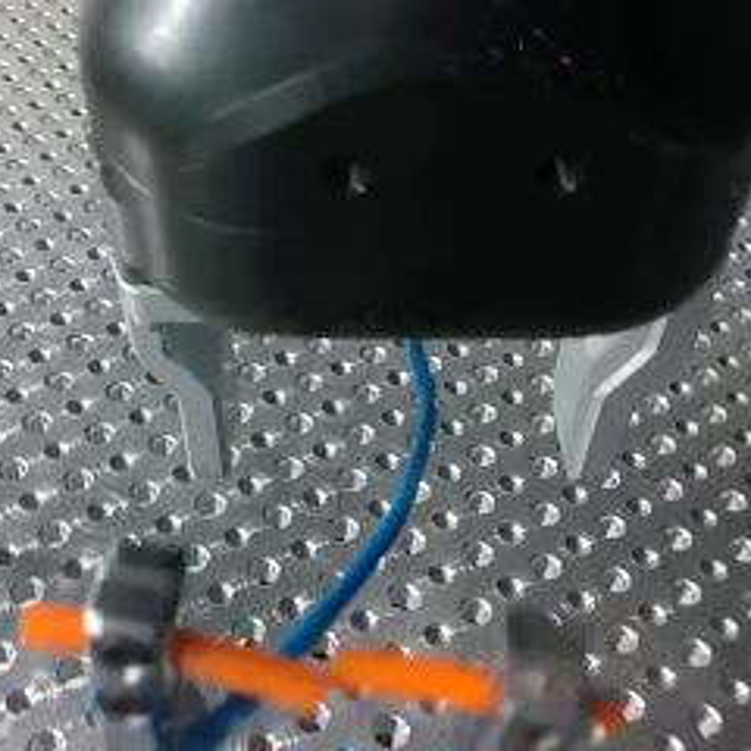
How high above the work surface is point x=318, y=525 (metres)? It's 0.000m up.
